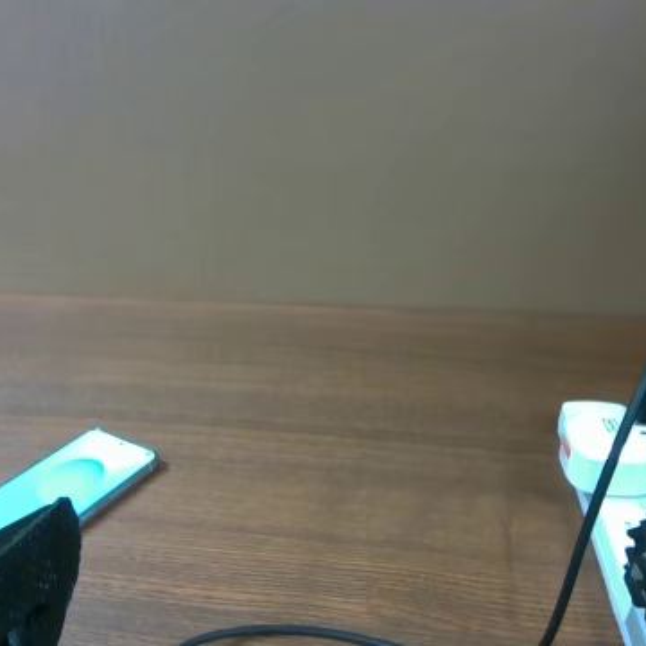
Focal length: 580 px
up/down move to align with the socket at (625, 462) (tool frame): Down: 13.4 cm
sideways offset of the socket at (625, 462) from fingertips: Right: 14.6 cm
